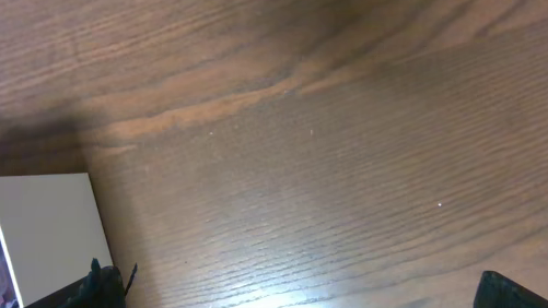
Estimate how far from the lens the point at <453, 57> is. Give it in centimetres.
about 26.9 cm
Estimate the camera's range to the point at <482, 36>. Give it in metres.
about 0.266 m
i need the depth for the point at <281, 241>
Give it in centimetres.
about 28.3 cm
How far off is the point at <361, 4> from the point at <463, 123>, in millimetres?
about 123 mm
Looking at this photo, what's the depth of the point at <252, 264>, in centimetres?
about 28.6 cm
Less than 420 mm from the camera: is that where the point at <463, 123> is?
yes
